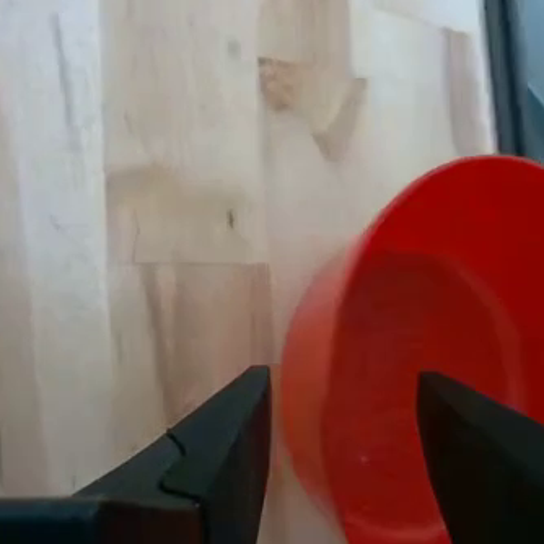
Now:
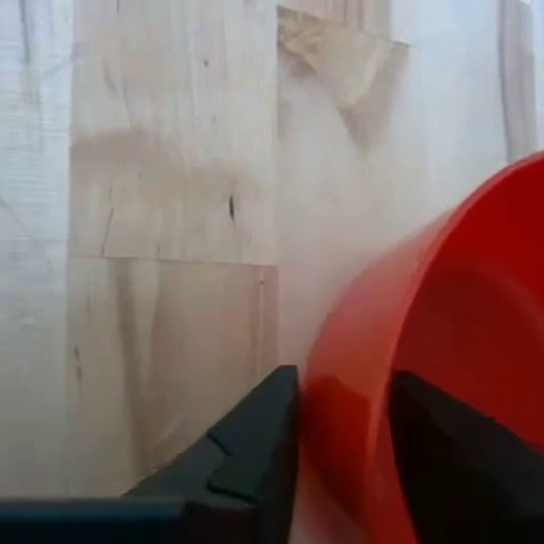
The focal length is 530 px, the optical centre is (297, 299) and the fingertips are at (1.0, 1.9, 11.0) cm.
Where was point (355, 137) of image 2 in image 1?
[328, 157]
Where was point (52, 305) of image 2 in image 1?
[98, 301]
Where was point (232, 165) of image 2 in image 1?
[228, 186]
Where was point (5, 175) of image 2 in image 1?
[59, 204]
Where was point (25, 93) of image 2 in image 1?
[69, 143]
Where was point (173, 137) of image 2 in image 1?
[181, 168]
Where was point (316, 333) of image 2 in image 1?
[289, 323]
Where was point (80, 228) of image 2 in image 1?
[115, 242]
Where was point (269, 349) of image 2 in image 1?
[265, 331]
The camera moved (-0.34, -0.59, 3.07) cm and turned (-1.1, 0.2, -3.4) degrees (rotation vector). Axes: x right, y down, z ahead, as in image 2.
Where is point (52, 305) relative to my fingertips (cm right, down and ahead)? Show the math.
Match in image 1: (98, 301)
Lens distortion: small
Corrected for the turn = (98, 301) rotated by (1.1, -0.2, 3.4) degrees = (96, 279)
Disparity in x = 96 − 52 = 44 px
Pixels from centre = 96 − 297 = -201 px
Depth = (focal length × move right − pixels from centre × move ahead) ÷ disparity = (530 × (-0.34) − (-201) × 3.07) ÷ 44 = (-180.2 − (-617.07)) ÷ 44 = 436.87 ÷ 44 = 9.9 cm
Right of the camera = (x − centre x) × depth ÷ focal length = (52 − 297) × 9.9 ÷ 530 = -4.6 cm
Down from the camera = (y − centre y) × depth ÷ focal length = (305 − 299) × 9.9 ÷ 530 = 0.1 cm
Offset = (right, down, depth) − fingertips = (-4.6, 0.1, 9.9) − (1.0, 1.9, 11.0) = (-5.6, -1.8, -1.1) cm
If I closed now, would that point be between the fingertips? no
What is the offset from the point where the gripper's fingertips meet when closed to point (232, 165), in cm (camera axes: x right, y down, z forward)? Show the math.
Match in image 1: (228, 186)
Lens distortion: small
Corrected for the turn = (228, 186) rotated by (1.1, -0.2, 3.4) degrees = (233, 171)
Disparity in y = 171 − 165 = 6 px, too small to triangulate
Depth ≈ 11.9 cm
Right of the camera = (x − centre x) × depth ÷ focal length = (232 − 297) × 11.9 ÷ 530 = -1.5 cm
Down from the camera = (y − centre y) × depth ÷ focal length = (165 − 299) × 11.9 ÷ 530 = -3.0 cm
Offset = (right, down, depth) − fingertips = (-1.5, -3.0, 11.9) − (1.0, 1.9, 11.0) = (-2.5, -4.9, 0.9) cm
If I closed now, would that point be between the fingertips? no
